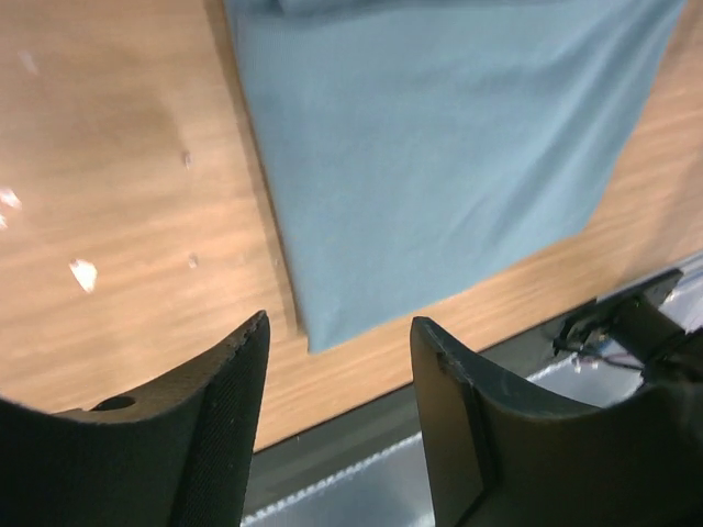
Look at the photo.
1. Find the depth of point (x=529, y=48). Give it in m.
Approximately 0.21 m
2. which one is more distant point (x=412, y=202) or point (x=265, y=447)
Point (x=265, y=447)
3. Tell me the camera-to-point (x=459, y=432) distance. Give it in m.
Approximately 0.08 m
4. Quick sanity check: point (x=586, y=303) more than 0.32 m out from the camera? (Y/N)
Y
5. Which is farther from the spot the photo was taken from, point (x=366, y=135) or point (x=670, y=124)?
Point (x=670, y=124)
